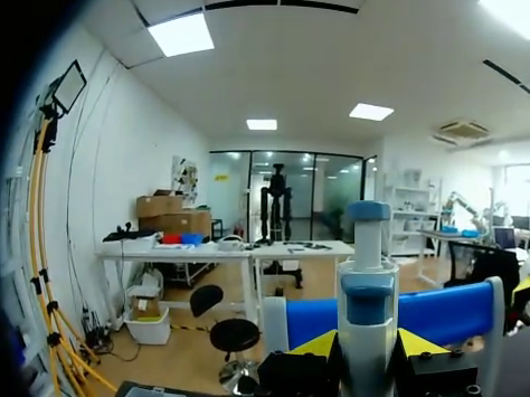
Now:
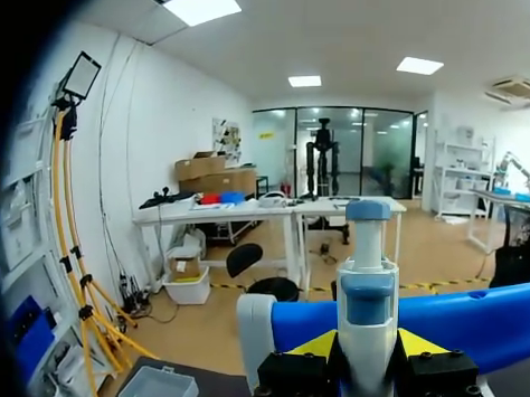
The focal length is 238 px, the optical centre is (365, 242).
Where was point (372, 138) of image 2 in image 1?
[323, 183]
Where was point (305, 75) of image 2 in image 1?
[263, 118]
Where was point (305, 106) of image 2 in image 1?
[260, 150]
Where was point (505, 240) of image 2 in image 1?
[452, 274]
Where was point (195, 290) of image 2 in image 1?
[156, 329]
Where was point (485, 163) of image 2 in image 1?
[432, 204]
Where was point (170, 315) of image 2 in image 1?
[132, 354]
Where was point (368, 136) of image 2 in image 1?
[319, 181]
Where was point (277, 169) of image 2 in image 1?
[231, 213]
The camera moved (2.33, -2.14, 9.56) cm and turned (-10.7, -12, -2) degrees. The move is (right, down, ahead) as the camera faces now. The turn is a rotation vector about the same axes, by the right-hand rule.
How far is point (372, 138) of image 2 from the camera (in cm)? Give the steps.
Match in image 1: (323, 183)
Lens distortion: too large to triangulate
Depth by eye ≈ 528.4 cm
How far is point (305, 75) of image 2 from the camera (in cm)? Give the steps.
Match in image 1: (263, 118)
Lens distortion: too large to triangulate
Depth by eye ≈ 334.6 cm
